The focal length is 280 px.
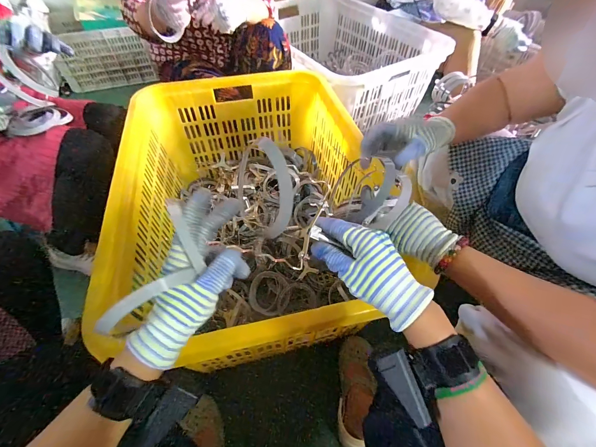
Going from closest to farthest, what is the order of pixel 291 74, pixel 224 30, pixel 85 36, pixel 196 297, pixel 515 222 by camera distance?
1. pixel 196 297
2. pixel 515 222
3. pixel 224 30
4. pixel 291 74
5. pixel 85 36

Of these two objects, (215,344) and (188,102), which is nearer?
(215,344)

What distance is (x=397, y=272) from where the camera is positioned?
0.897ft

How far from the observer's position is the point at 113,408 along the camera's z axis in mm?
252

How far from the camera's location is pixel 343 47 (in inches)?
62.93

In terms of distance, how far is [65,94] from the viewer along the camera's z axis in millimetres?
1541

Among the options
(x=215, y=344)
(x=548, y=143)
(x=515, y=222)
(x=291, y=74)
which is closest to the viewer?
(x=215, y=344)

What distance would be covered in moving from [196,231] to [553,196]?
52.4cm

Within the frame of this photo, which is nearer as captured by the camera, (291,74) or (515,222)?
(515,222)

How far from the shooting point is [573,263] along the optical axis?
16.03 inches

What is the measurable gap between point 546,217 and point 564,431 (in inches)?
11.41

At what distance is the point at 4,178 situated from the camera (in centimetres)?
69.7

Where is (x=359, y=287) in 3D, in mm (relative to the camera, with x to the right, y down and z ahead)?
(63, 65, 282)

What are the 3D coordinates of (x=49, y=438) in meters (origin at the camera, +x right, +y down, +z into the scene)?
(-0.207, 0.179, 0.231)

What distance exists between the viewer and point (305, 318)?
0.414m

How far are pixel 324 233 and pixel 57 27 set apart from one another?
230.5cm

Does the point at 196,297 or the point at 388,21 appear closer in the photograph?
the point at 196,297

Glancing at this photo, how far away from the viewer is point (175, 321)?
269 mm

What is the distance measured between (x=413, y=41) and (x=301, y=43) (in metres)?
0.635

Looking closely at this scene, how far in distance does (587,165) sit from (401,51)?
120.3cm

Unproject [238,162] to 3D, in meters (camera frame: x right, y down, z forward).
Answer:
(-0.233, -0.240, 1.095)

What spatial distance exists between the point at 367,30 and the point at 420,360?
64.91 inches

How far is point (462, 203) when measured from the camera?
0.617 meters
